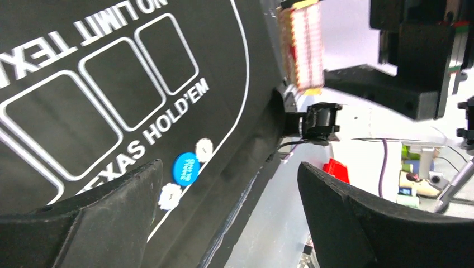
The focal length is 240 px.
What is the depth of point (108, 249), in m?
0.08
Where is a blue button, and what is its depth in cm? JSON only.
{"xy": [186, 167], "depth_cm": 36.0}
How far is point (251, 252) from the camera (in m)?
0.53
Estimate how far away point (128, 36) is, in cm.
28.1
